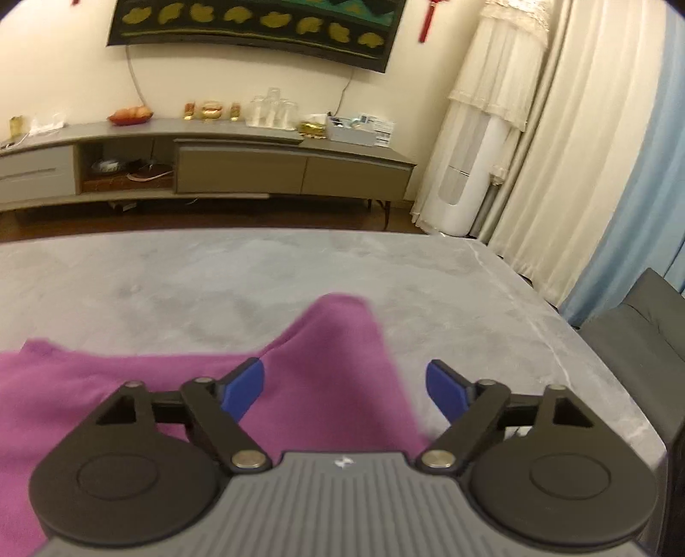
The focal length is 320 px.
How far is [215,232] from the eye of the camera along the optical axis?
1.527 ft

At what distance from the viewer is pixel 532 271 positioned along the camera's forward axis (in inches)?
63.05

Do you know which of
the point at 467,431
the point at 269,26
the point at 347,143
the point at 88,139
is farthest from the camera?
the point at 347,143

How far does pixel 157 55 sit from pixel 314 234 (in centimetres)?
139.9

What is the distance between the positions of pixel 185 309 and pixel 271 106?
1.327 metres

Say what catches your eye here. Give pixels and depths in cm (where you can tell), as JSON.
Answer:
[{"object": "grey table", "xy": [171, 274], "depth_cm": 36.3}, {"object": "dark chair", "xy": [642, 334]}, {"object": "dark patterned hanging", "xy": [256, 25], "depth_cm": 103.2}, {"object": "purple cloth", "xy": [325, 355]}, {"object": "long low cabinet", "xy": [240, 167], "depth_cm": 121.9}, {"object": "red dish", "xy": [130, 115], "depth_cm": 104.9}]

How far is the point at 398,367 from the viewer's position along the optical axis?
1.105 ft

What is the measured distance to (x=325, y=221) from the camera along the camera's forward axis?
155.9cm

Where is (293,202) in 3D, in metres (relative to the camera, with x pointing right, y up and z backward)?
(-0.266, 0.483, -1.642)

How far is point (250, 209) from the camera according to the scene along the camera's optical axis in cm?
147.4

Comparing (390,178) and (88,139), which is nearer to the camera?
(88,139)

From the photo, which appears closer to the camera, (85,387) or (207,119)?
(85,387)

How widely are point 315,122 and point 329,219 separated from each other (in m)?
0.525

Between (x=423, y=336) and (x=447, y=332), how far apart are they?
1.68 inches

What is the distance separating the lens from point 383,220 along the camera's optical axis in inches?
69.61

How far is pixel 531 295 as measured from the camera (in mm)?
571

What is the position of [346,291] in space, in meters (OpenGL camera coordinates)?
(0.003, 0.002, -0.426)

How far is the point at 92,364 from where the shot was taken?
0.226 meters
